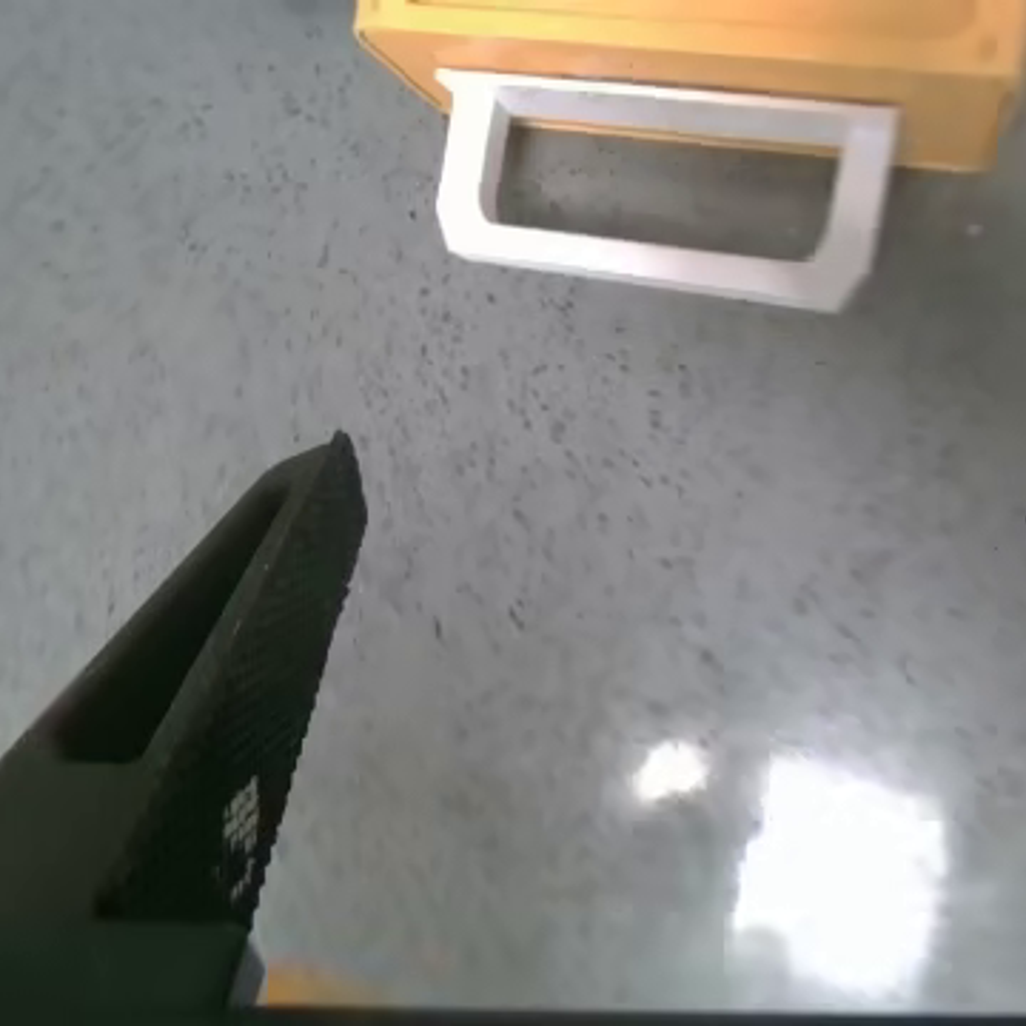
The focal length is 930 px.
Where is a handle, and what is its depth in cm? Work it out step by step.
Location: (813, 283)
Edges: (442, 169), (879, 211)
Size in the image = √((879 − 442)² + (211 − 169)²) = 439 px
True size ≈ 14.3 cm
Distance = focal length × true size ÷ size in the image = 930 × 14.3 ÷ 439 = 30.3 cm
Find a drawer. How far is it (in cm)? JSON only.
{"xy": [921, 55], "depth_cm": 23.6}
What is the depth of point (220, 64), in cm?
38.0
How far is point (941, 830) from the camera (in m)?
0.315
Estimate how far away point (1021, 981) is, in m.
0.309
